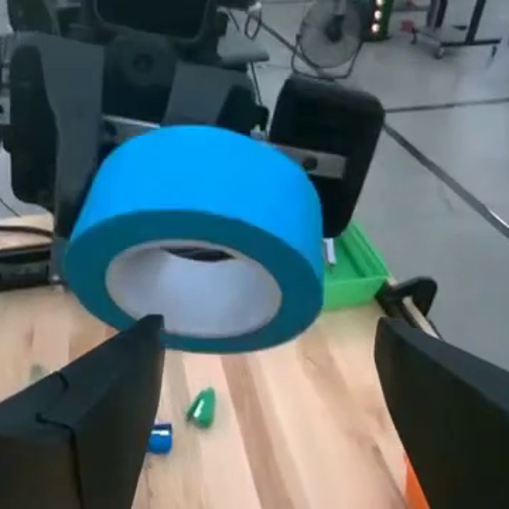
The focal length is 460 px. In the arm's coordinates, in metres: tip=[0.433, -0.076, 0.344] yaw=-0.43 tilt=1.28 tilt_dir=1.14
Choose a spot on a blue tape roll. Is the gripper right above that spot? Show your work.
Blue tape roll: pixel (197, 188)
Where the gripper would land: (272, 334)
Error right in the image ~ -0.016 m
Error up in the image ~ 0.001 m
Image right, in the arm's axes = (cos(yaw), sin(yaw)) = (cos(-0.43), sin(-0.43)) = (0.909, -0.417)
Image up, in the arm's axes = (-sin(yaw), cos(yaw)) = (0.417, 0.909)
Move = error right * image right + error up * image up = -0.016 * (0.909, -0.417) + 0.001 * (0.417, 0.909) = (-0.014, 0.008) m
Target = tip + move = (0.433, -0.076) + (-0.014, 0.008) = (0.419, -0.068) m
Length of the move = sqrt((-0.014)**2 + 0.008**2) = 0.016 m
Lined up (within 0.02 m)? 0.016 < 0.02, so yes
